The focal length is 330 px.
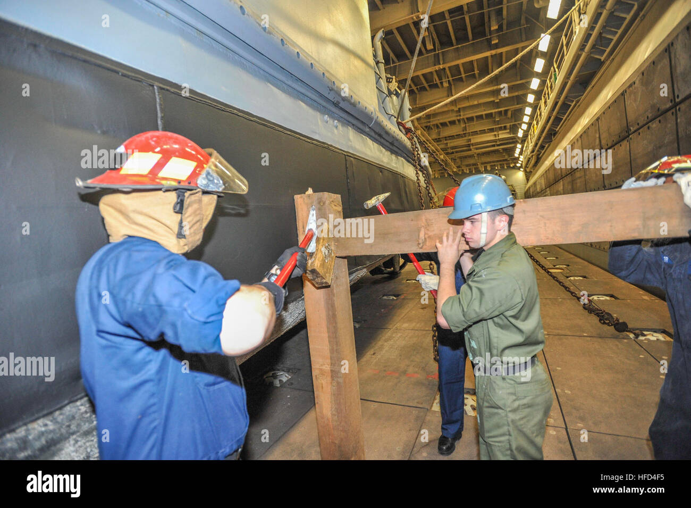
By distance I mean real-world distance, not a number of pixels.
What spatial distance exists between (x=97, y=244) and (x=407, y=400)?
293cm

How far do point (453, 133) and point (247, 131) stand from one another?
1710 centimetres

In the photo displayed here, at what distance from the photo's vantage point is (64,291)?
117 centimetres

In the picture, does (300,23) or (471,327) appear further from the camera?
(300,23)

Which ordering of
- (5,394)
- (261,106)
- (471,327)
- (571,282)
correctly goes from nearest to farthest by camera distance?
1. (5,394)
2. (471,327)
3. (261,106)
4. (571,282)

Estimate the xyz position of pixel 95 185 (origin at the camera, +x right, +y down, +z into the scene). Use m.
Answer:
(-0.79, -0.21, 1.03)

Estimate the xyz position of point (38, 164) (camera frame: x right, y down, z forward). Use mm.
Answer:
(-1029, -301, 1099)

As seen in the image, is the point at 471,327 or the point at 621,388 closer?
the point at 471,327

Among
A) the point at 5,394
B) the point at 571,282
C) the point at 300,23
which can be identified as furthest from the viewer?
the point at 571,282

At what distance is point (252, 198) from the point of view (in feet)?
6.84

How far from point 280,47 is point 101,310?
84.4 inches

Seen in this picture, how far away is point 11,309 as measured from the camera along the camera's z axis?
102 cm

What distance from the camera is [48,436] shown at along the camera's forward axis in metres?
1.12

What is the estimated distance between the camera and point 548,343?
4.17 metres

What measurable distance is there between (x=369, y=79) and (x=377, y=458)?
4.69 meters

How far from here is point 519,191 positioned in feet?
91.9

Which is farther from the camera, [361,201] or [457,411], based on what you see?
[361,201]

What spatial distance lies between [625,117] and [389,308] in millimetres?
5493

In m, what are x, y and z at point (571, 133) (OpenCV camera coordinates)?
(7.42, -3.95, 10.80)

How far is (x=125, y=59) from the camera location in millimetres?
1429

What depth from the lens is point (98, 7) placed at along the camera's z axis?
4.43 ft

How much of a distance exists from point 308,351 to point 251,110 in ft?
11.4

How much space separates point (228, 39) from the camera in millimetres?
2062
